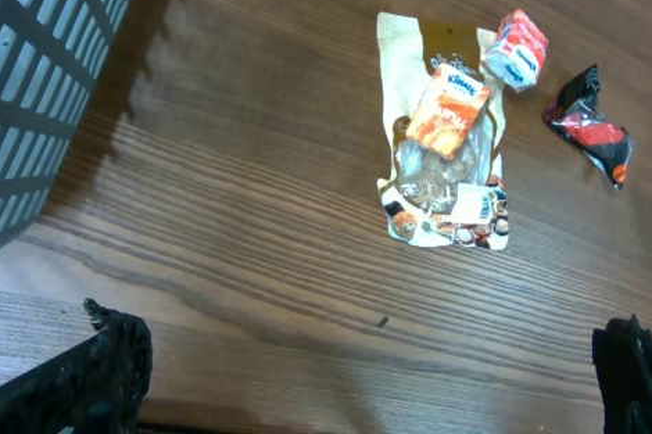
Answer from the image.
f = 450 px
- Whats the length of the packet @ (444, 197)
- 22.2 cm
